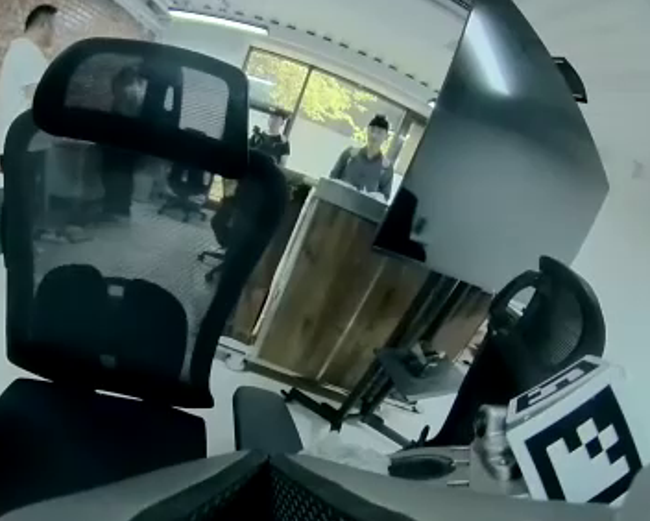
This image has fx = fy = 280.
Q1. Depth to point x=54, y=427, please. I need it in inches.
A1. 13.3 inches

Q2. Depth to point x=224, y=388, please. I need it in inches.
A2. 53.0 inches

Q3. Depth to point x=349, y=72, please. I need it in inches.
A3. 125.2 inches

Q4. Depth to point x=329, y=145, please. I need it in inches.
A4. 134.0 inches

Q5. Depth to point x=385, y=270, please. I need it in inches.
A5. 52.4 inches

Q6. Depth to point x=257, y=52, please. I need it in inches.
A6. 118.8 inches

